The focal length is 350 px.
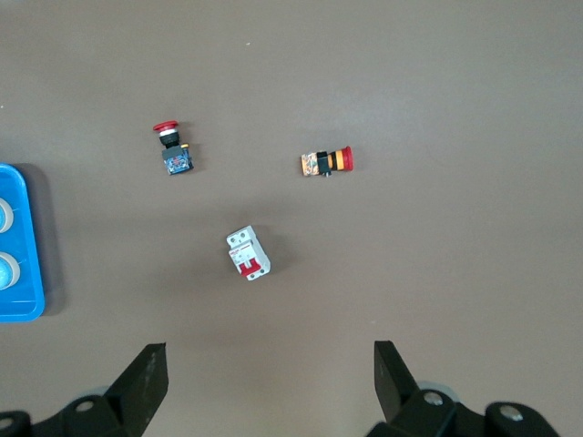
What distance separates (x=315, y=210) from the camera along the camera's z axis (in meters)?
0.574

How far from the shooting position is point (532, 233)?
571 millimetres

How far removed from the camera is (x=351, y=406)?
0.633 meters

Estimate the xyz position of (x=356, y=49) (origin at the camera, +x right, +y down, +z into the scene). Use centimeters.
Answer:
(9.5, -25.8, 53.0)

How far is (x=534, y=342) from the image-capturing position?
60.4 cm

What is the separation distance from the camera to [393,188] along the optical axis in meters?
0.565

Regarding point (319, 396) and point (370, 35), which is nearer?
point (370, 35)

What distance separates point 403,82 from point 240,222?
337 mm

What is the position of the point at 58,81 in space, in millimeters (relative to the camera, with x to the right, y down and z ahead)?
(-369, -218, 548)

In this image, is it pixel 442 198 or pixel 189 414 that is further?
pixel 189 414

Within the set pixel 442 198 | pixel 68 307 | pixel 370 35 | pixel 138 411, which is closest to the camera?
pixel 138 411

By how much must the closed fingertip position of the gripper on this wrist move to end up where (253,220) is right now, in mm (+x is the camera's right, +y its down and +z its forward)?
(-54, -58, 416)

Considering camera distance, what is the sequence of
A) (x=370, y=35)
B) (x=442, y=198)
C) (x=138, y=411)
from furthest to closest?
1. (x=442, y=198)
2. (x=370, y=35)
3. (x=138, y=411)

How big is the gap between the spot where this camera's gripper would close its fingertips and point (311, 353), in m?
0.488

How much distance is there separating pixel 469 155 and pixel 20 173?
0.706 meters

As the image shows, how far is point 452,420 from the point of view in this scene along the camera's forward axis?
0.096 m

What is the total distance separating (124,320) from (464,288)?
0.588 m

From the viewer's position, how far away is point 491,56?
527 mm

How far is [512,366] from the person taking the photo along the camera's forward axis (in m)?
0.612

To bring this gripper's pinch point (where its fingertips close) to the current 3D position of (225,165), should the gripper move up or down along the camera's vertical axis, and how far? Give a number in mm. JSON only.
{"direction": "up", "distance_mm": 147}

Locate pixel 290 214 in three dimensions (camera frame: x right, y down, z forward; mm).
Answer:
(-5, -9, 576)

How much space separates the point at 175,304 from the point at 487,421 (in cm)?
57.9

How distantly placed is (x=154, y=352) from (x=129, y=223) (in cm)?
50.0

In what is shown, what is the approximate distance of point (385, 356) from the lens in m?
0.133

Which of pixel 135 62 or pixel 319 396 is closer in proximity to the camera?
pixel 135 62

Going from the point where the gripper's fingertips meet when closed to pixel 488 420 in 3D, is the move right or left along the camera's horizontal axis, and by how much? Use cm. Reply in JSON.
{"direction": "right", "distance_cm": 6.5}

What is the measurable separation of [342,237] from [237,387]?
1.089 feet
